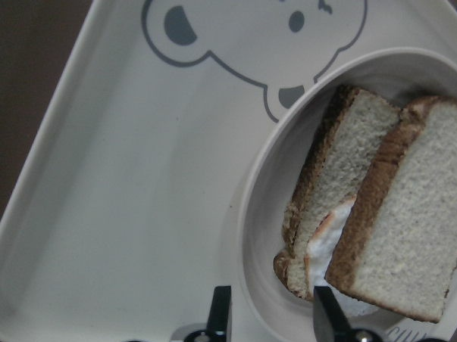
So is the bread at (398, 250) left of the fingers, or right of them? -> I'm going with right.
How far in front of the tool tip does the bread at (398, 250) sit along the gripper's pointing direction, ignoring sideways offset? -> 5cm forward.
